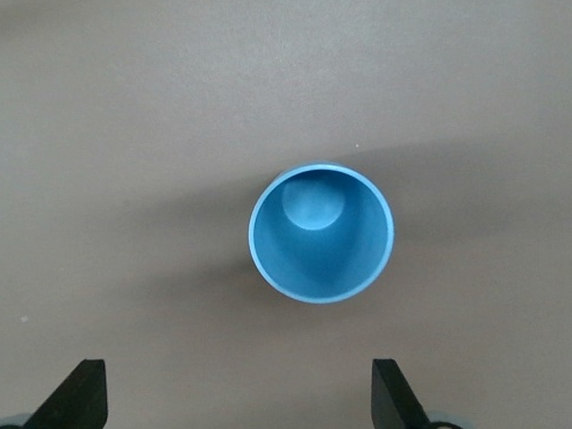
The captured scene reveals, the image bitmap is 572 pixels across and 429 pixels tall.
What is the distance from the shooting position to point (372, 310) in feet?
1.221

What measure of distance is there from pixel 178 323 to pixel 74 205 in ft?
0.421

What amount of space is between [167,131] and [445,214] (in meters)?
0.221

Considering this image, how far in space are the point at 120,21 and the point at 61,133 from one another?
9.6 cm

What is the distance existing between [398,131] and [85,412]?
274 millimetres

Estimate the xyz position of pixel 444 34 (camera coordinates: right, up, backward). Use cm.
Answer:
(11.2, 12.7, -31.7)

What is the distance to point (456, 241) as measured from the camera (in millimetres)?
356

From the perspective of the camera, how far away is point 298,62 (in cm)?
32.2

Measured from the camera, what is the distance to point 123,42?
1.047 ft

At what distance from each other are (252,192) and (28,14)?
0.210 meters

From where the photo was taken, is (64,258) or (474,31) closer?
(474,31)

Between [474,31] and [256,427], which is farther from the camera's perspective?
[256,427]

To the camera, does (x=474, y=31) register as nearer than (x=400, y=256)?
Yes

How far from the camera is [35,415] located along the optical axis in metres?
0.116

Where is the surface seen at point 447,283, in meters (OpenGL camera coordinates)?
(0.128, -0.054, -0.365)

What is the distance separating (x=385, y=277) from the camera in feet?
1.196

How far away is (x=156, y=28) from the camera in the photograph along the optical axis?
31.7cm

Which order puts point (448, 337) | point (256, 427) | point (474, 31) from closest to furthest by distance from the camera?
point (474, 31) < point (448, 337) < point (256, 427)

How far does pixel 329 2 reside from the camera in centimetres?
31.2

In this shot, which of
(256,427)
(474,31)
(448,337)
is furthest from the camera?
(256,427)

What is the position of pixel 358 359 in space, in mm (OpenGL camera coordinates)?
(60, -122, -384)

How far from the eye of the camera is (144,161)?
13.44 inches

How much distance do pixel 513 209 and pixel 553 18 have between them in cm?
13.8
